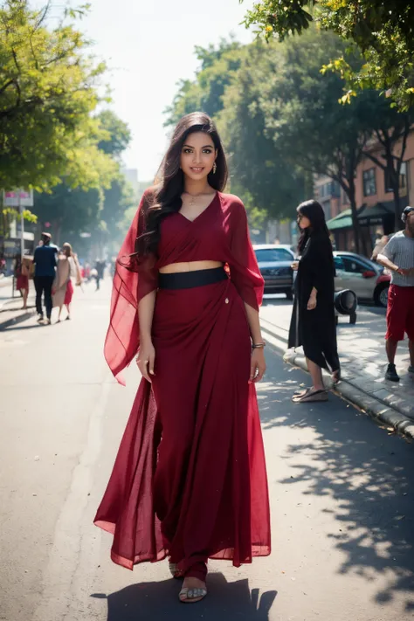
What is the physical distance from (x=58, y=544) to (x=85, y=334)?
12553 mm

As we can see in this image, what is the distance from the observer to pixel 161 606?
3.71 meters

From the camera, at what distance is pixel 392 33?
28.2ft

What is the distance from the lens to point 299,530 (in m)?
4.74

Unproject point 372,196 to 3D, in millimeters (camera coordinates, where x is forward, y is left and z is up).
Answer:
(45500, -8180, 5655)

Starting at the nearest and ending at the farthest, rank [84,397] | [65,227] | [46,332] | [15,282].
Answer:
[84,397] → [46,332] → [15,282] → [65,227]

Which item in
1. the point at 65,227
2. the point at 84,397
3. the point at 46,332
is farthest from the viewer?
the point at 65,227

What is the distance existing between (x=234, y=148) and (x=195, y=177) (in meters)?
40.0

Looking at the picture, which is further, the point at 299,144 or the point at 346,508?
the point at 299,144

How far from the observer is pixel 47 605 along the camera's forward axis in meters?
3.71

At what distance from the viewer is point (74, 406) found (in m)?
8.80

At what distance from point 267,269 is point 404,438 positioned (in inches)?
810

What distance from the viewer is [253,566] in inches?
166

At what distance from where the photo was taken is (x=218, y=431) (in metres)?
3.90

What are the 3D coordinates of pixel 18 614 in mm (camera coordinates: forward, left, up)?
(3623, 741, -1196)

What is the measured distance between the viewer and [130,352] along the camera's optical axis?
13.5 feet

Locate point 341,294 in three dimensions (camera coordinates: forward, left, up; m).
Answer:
(10.89, -1.60, 0.19)

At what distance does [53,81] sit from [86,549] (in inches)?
800

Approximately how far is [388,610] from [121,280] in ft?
5.85

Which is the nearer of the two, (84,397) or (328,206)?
(84,397)

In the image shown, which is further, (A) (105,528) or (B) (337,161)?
(B) (337,161)

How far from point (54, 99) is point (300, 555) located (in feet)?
69.4

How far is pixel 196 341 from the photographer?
13.0 feet
